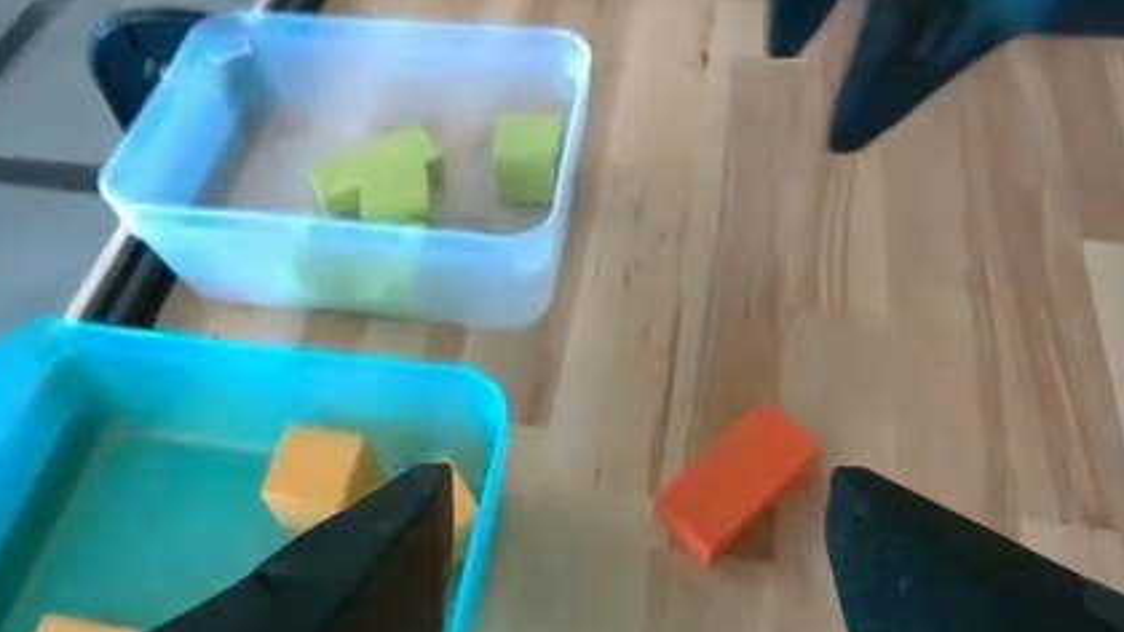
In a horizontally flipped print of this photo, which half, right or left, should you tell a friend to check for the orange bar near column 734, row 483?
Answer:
Left.
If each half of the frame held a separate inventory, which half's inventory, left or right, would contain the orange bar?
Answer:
Right.
